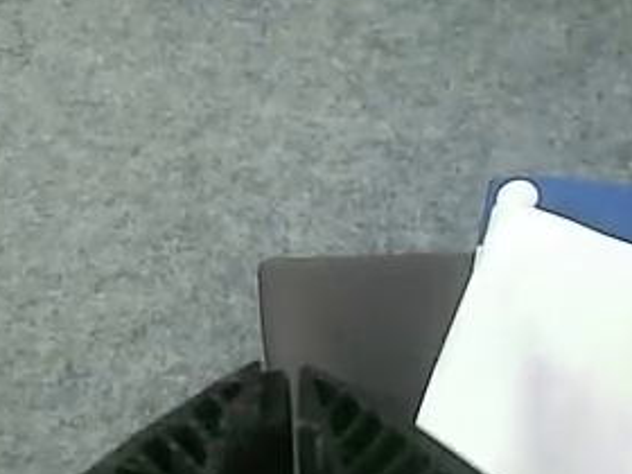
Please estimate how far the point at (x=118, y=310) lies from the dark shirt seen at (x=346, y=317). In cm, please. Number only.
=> 7.6
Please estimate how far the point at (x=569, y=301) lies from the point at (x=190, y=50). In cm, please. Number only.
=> 17.8
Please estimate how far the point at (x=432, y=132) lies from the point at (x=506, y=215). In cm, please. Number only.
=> 9.5
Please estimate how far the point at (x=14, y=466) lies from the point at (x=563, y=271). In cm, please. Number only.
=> 16.2
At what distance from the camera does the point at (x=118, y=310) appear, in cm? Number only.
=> 30.9
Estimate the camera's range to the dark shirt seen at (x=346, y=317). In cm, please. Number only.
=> 27.3
